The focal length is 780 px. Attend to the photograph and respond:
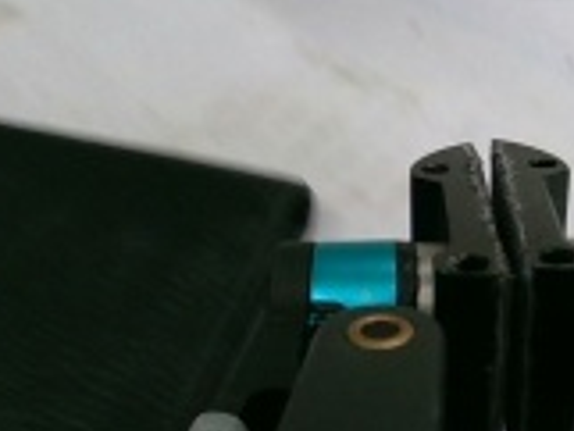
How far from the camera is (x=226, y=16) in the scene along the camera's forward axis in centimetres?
26.4

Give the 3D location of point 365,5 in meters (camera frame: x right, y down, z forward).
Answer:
(0.026, -0.068, 0.252)

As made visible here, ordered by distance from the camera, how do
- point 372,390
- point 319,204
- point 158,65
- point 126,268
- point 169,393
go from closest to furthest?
point 372,390
point 169,393
point 126,268
point 319,204
point 158,65

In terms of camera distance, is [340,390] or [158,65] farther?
[158,65]

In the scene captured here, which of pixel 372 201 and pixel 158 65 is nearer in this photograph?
pixel 372 201

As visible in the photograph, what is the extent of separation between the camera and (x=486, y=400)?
9.0 cm

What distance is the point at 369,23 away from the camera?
0.246 metres

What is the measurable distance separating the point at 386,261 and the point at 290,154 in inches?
4.99

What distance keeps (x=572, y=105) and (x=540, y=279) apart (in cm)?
13.8

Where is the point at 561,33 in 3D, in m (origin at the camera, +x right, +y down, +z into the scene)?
(0.082, -0.055, 0.224)

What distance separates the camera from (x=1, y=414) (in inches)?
6.63

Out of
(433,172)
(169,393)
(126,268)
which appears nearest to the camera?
(433,172)

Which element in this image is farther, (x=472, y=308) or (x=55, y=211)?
(x=55, y=211)

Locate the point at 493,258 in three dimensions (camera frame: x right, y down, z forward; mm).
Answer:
(24, 5, 88)

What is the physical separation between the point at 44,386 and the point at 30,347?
11mm

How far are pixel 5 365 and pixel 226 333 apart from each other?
4.8 centimetres

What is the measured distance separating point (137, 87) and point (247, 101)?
37 mm

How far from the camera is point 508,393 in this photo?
0.308ft

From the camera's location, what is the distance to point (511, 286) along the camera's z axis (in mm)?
90

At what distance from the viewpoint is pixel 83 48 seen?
0.269 meters

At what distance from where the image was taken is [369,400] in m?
0.066

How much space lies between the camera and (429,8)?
0.800 ft
